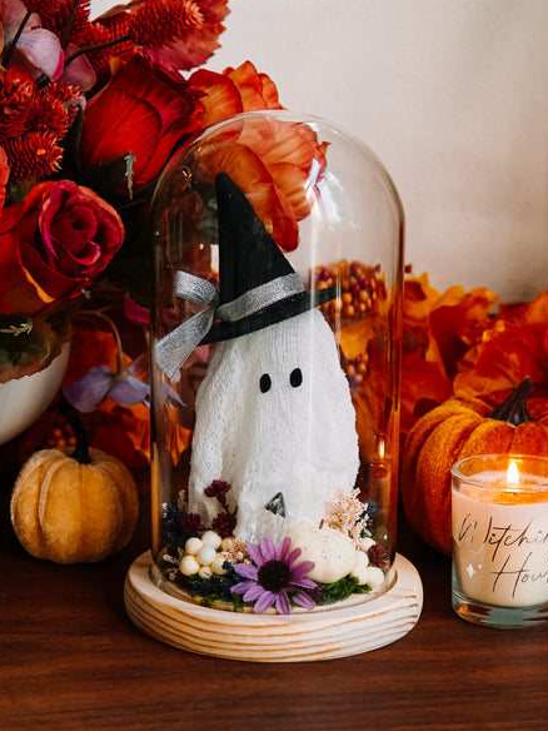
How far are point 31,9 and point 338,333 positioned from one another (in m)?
0.33

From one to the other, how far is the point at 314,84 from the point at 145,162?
0.43 metres

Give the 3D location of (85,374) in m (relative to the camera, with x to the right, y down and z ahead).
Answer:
(-0.19, 0.01, 0.84)

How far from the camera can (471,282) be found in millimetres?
1096

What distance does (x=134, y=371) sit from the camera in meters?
0.85

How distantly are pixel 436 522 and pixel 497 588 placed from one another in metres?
0.12

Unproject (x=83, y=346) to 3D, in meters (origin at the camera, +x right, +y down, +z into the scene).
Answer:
(-0.20, -0.02, 0.91)

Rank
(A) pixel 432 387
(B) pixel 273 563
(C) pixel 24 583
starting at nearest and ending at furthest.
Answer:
(B) pixel 273 563 < (C) pixel 24 583 < (A) pixel 432 387

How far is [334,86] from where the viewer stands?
3.43 ft

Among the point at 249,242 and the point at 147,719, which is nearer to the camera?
the point at 147,719

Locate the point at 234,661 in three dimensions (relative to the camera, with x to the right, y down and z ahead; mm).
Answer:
(-25, 190, 549)

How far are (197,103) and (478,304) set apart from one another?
46cm

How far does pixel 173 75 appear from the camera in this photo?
658 mm

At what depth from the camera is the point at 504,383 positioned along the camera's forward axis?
0.88 metres

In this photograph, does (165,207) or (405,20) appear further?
(405,20)

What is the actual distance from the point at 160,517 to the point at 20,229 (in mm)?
245

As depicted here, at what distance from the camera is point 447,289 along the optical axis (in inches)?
42.0

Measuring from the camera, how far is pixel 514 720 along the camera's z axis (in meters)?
0.48

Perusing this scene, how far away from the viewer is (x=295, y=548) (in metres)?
0.57

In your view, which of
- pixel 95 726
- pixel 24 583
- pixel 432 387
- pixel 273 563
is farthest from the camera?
pixel 432 387

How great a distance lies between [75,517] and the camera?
694 mm

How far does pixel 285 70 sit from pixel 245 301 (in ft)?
1.80
